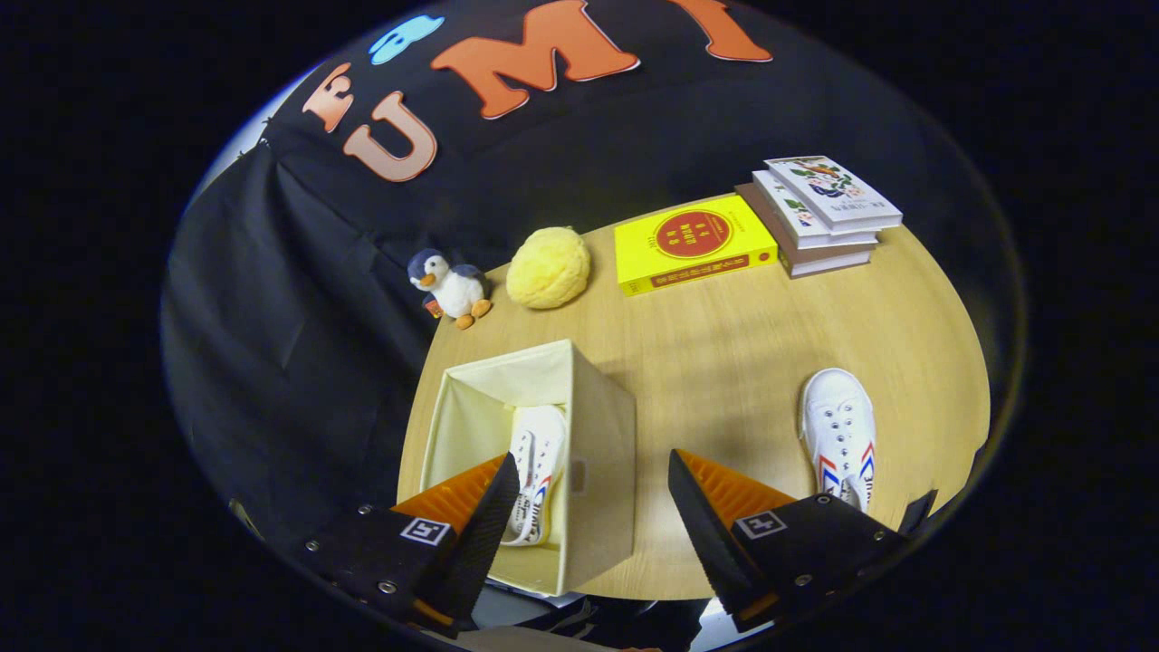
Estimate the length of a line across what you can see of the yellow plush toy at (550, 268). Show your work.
Real span ≈ 14.7 cm
Edge pixels: (509, 268), (589, 268)
Span in the image = 589 - 509 = 80 px
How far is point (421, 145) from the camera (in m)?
0.521
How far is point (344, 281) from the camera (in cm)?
77.4
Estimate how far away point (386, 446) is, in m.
0.783
